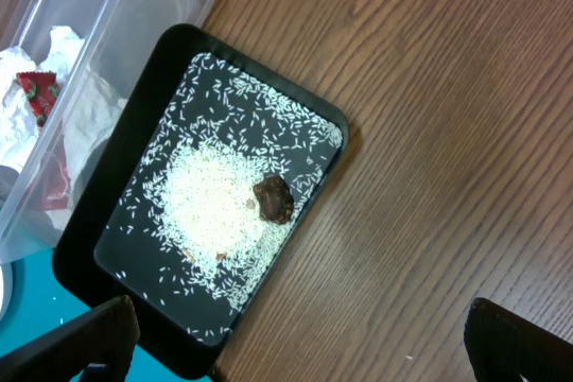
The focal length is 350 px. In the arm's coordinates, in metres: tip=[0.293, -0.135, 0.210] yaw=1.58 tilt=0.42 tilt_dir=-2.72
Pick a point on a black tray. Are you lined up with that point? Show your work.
Black tray: pixel (98, 272)
Going straight down, the gripper lands at: (343, 216)
Offset right in the picture ≈ -0.254 m
Offset up in the picture ≈ -0.066 m
Picture right, in the arm's axes = (cos(yaw), sin(yaw)) = (cos(1.58), sin(1.58)) = (-0.009, 1.000)
Picture up, in the arm's axes = (-sin(yaw), cos(yaw)) = (-1.000, -0.009)
Move = offset right × picture right + offset up × picture up = -0.254 × (-0.009, 1.000) + (-0.066) × (-1.000, -0.009) = (0.068, -0.253) m
Goal = tip + move = (0.293, -0.135) + (0.068, -0.253) = (0.361, -0.388) m
Distance to move = √(0.068² + (-0.253)²) = 0.262 m
Lined up (within 0.02 m)? 0.262 ≥ 0.02, so no
